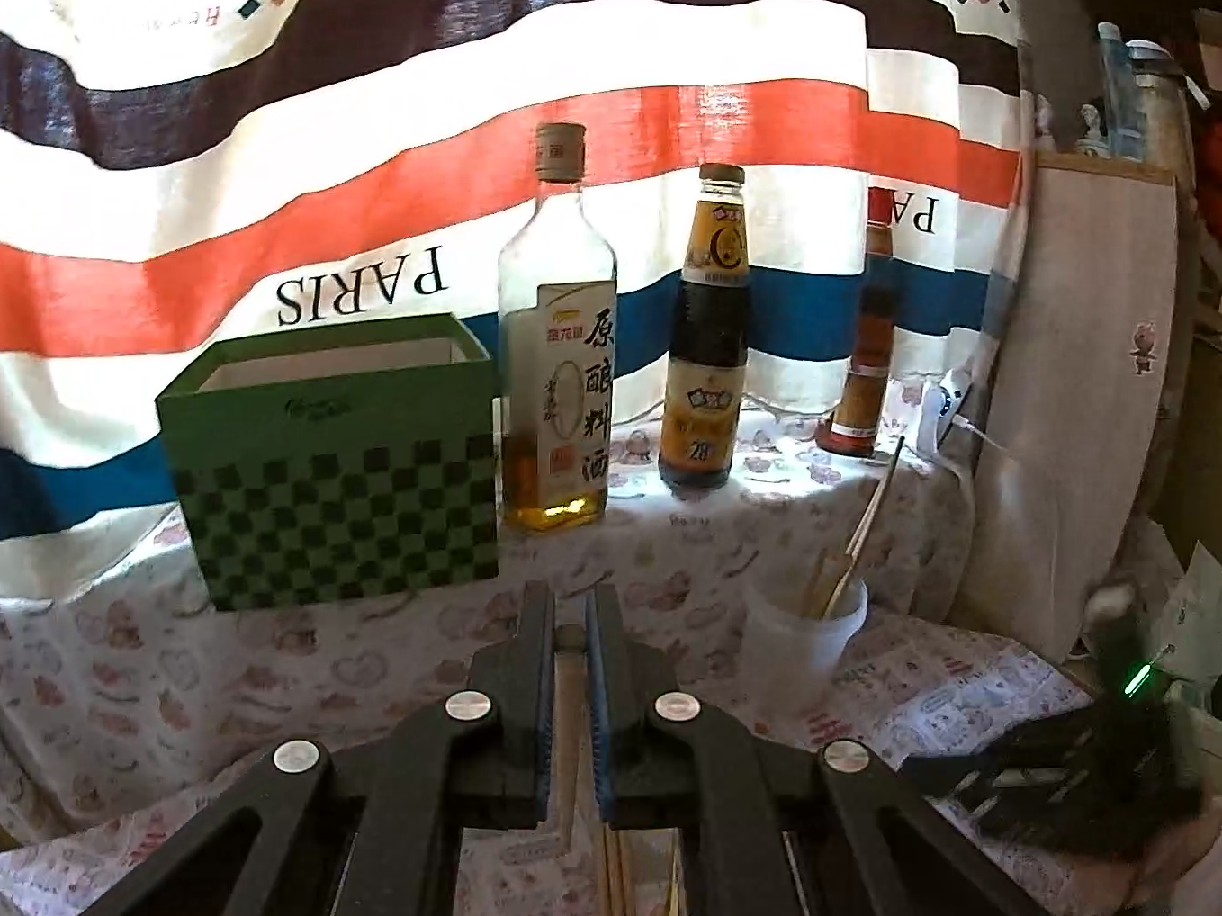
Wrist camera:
Operator: Tell me if the green checked box seen at (336, 467) is up or down from the white plastic cup in this photo.
Robot: up
Operator: Is the red-capped bottle seen at (867, 359) on the right-hand or left-hand side of the cooking wine bottle seen at (558, 359) in this picture?
Robot: right
Operator: Is the cooking wine bottle seen at (558, 359) wider than 0.04 meters across? (yes/no)
Robot: yes
Operator: one word, left or right: which side of the cooking wine bottle seen at (558, 359) is the white plastic cup on in the picture?
Robot: right
Operator: Direction check: does moving the green checked box seen at (336, 467) to the red-capped bottle seen at (867, 359) mean going left or right in the image?
Robot: right
Operator: Look at the green checked box seen at (336, 467): is the dark sauce bottle seen at (708, 341) to its left or its right in the photo?
Robot: right
Operator: The green checked box seen at (336, 467) is staying where it is; to get the red-capped bottle seen at (867, 359) there, must it go farther from the camera or closer to it?
Robot: closer
Operator: versus the dark sauce bottle seen at (708, 341), is the green checked box seen at (336, 467) farther or closer in camera depth?
Robot: closer
